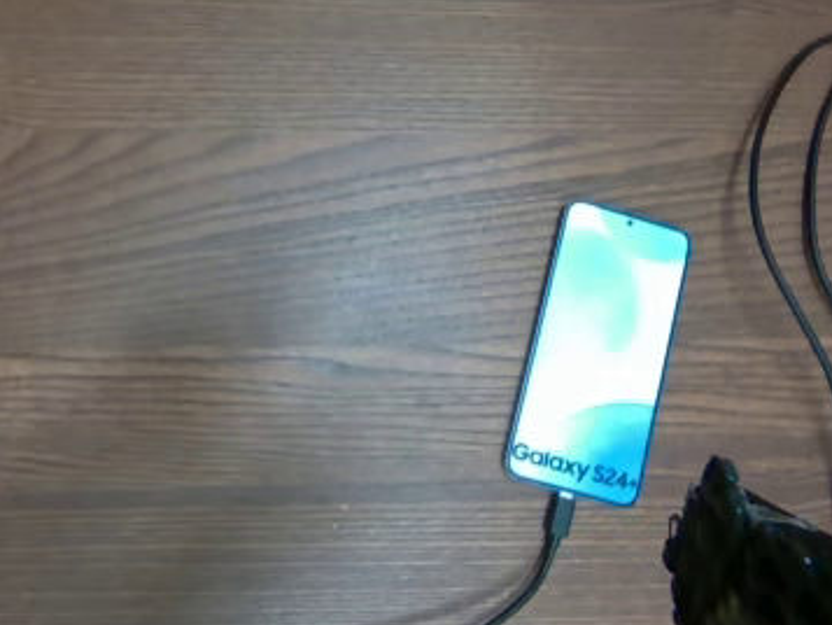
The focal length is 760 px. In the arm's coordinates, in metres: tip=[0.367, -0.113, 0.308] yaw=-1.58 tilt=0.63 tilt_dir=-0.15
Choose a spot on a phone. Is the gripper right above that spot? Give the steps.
Phone: pixel (616, 283)
Going straight down, the gripper lands at: (270, 413)
Error right in the picture ≈ 0.190 m
Error up in the picture ≈ 0.073 m
Picture right, in the arm's axes = (cos(yaw), sin(yaw)) = (cos(-1.58), sin(-1.58)) = (-0.009, -1.000)
Picture up, in the arm's axes = (-sin(yaw), cos(yaw)) = (1.000, -0.009)
Move = error right × picture right + error up × picture up = 0.190 × (-0.009, -1.000) + 0.073 × (1.000, -0.009) = (0.071, -0.191) m
Goal = tip + move = (0.367, -0.113) + (0.071, -0.191) = (0.438, -0.304) m
Length of the move = √(0.071² + (-0.191)²) = 0.204 m
Lined up (within 0.02 m)? 0.204 ≥ 0.02, so no
